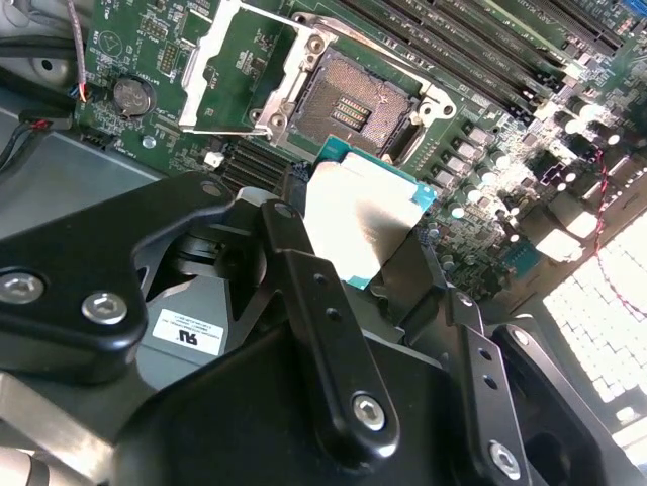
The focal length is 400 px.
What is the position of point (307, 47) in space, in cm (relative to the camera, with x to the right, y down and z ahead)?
(-0.8, -9.9, 20.4)

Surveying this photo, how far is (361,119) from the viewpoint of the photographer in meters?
0.229

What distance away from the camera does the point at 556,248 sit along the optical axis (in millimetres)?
245

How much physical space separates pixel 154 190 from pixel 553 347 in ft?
0.789

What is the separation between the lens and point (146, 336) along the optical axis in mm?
169

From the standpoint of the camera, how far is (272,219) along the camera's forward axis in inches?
4.21

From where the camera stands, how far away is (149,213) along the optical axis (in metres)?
0.087

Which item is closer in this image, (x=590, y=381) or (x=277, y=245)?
(x=277, y=245)

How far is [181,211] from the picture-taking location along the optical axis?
0.092m

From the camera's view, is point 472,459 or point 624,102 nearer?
point 472,459

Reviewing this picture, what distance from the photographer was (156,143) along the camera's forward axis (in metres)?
0.245

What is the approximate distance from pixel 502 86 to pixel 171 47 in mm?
181

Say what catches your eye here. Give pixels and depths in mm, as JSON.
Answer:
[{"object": "cpu cover", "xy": [204, 56], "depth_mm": 164}]

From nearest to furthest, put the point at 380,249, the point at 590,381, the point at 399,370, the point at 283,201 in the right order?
1. the point at 399,370
2. the point at 283,201
3. the point at 380,249
4. the point at 590,381

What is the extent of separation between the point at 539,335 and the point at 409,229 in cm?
15.0

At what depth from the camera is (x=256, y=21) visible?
0.671ft

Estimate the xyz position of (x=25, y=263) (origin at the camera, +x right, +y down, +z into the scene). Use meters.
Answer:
(-0.047, 0.004, 0.063)

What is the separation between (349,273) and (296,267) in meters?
0.077
